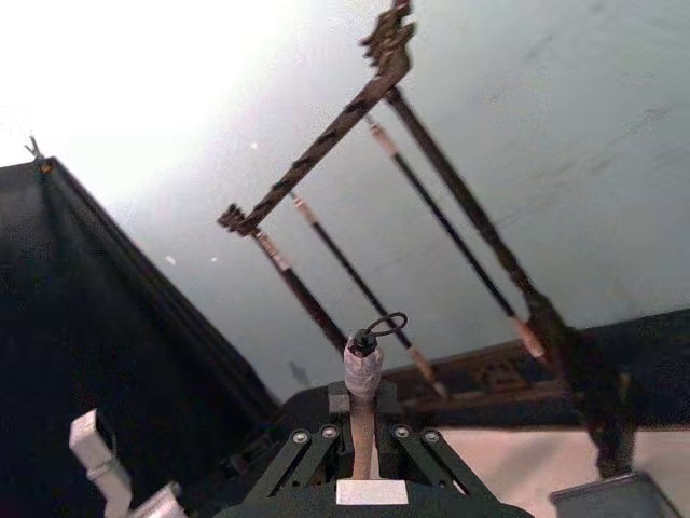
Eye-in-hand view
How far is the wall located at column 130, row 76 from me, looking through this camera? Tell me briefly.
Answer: It's about 73.5 cm away.
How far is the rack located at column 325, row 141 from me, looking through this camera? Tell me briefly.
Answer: It's about 35.2 cm away.
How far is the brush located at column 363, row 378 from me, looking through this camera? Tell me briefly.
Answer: It's about 14.4 cm away.
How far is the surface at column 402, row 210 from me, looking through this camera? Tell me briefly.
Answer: It's about 55.8 cm away.
